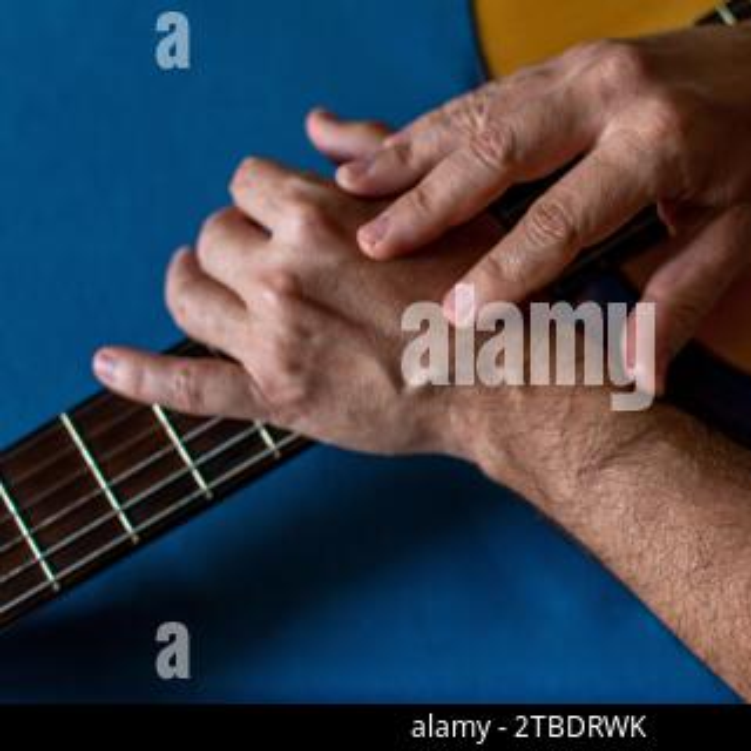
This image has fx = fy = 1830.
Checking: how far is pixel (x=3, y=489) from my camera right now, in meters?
Approx. 0.645 meters

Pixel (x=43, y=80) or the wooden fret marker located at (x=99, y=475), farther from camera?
Pixel (x=43, y=80)

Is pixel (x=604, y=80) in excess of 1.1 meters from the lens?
Nope

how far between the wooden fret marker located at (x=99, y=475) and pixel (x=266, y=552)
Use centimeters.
Approx. 9.6 centimeters

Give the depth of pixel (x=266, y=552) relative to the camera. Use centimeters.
Approx. 72.0 centimeters

